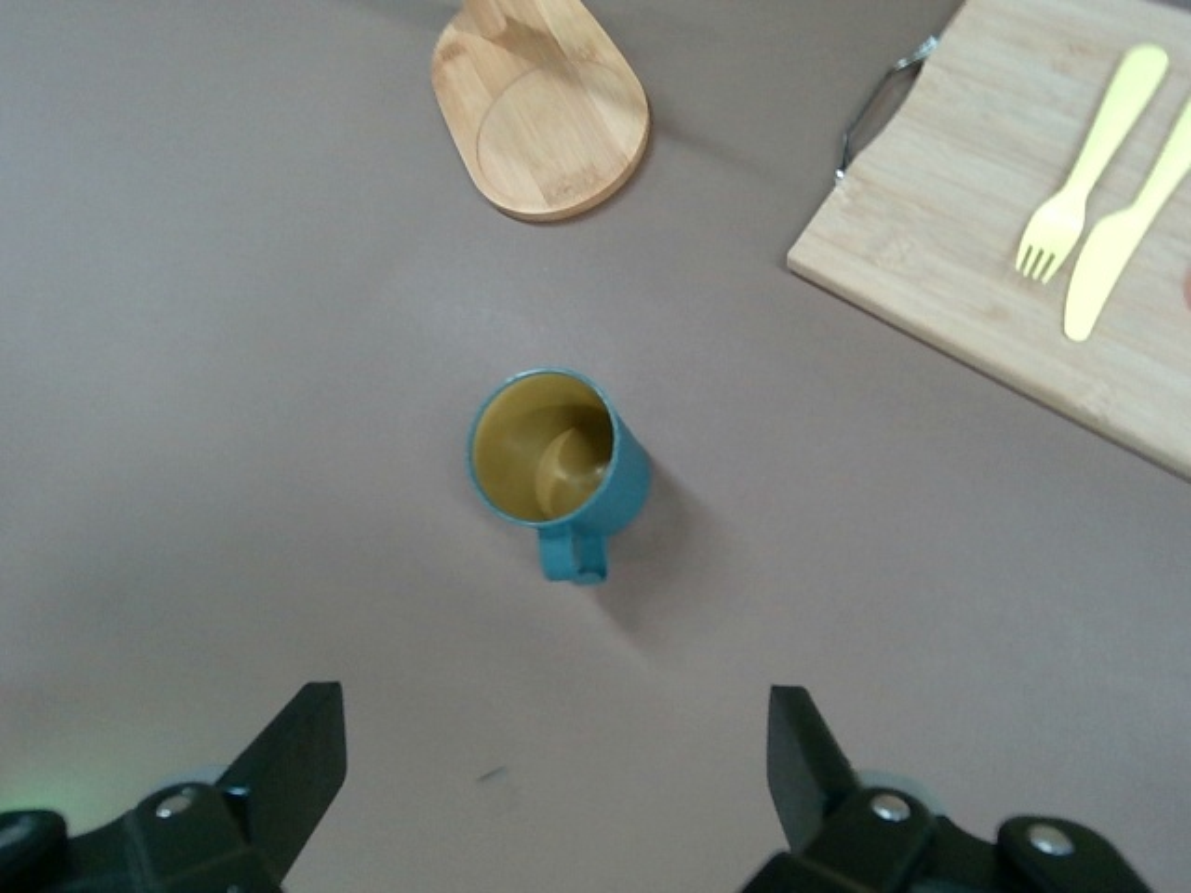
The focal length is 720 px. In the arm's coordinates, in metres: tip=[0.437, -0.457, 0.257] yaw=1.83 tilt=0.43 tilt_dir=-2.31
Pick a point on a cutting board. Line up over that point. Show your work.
Cutting board: pixel (916, 233)
Where the gripper would land: (698, 681)
Error right in the image ≈ 0.144 m
Error up in the image ≈ 0.250 m
Image right, in the arm's axes = (cos(yaw), sin(yaw)) = (cos(1.83), sin(1.83)) = (-0.256, 0.967)
Image up, in the arm's axes = (-sin(yaw), cos(yaw)) = (-0.967, -0.256)
Move = error right * image right + error up * image up = 0.144 * (-0.256, 0.967) + 0.250 * (-0.967, -0.256) = (-0.279, 0.075) m
New position = tip + move = (0.437, -0.457) + (-0.279, 0.075) = (0.158, -0.382) m
Length of the move = sqrt((-0.279)^2 + 0.075^2) = 0.289 m
Lined up already (within 0.02 m)? 0.289 >= 0.02, so no
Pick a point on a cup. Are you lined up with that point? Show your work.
Cup: pixel (555, 464)
Where the gripper would land: (698, 681)
Error right in the image ≈ -0.083 m
Error up in the image ≈ 0.133 m
Image right, in the arm's axes = (cos(yaw), sin(yaw)) = (cos(1.83), sin(1.83)) = (-0.256, 0.967)
Image up, in the arm's axes = (-sin(yaw), cos(yaw)) = (-0.967, -0.256)
Move = error right * image right + error up * image up = -0.083 * (-0.256, 0.967) + 0.133 * (-0.967, -0.256) = (-0.107, -0.114) m
New position = tip + move = (0.437, -0.457) + (-0.107, -0.114) = (0.330, -0.571) m
Length of the move = sqrt((-0.107)^2 + (-0.114)^2) = 0.156 m
Lined up (within 0.02 m)? 0.156 >= 0.02, so no
